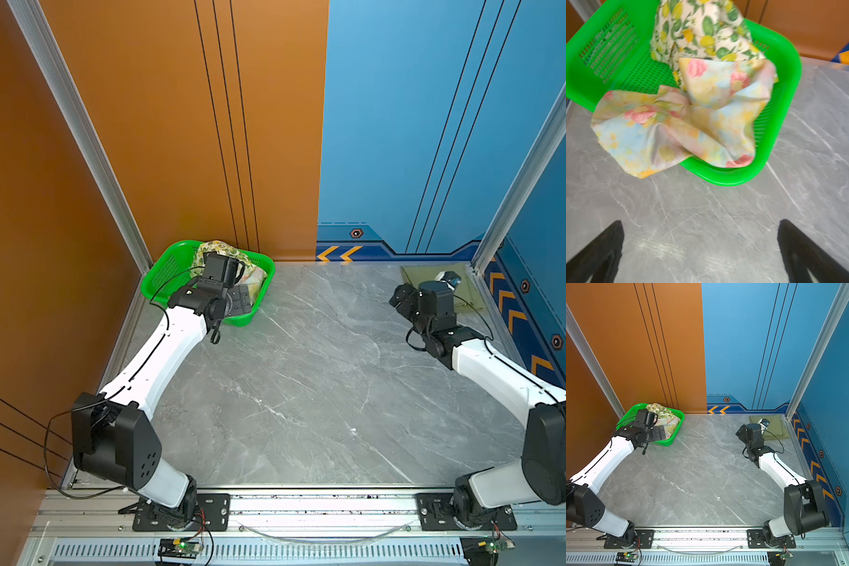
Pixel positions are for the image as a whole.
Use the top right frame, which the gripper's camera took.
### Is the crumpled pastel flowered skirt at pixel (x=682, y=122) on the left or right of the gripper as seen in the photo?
left

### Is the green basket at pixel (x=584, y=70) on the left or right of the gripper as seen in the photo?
left

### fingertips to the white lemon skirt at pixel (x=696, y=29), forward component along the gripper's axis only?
Still 20.4cm.

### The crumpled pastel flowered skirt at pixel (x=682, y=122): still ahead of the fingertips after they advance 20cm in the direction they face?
No.

